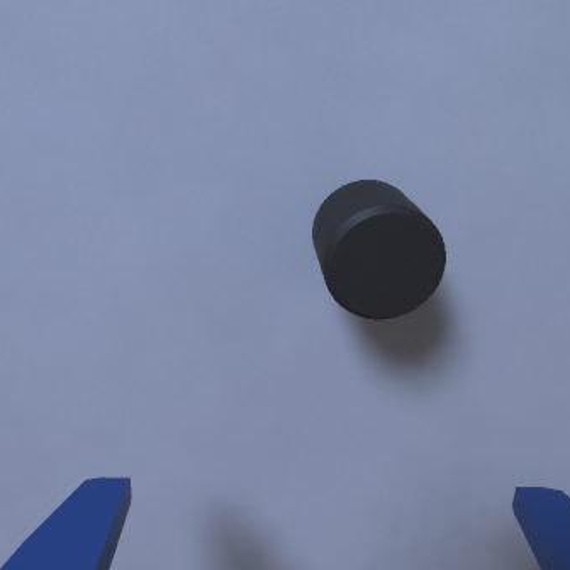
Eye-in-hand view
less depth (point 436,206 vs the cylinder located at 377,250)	cylinder located at 377,250
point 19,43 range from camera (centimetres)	10
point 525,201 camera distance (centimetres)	12
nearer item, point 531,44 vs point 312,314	point 531,44
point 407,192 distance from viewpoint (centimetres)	12
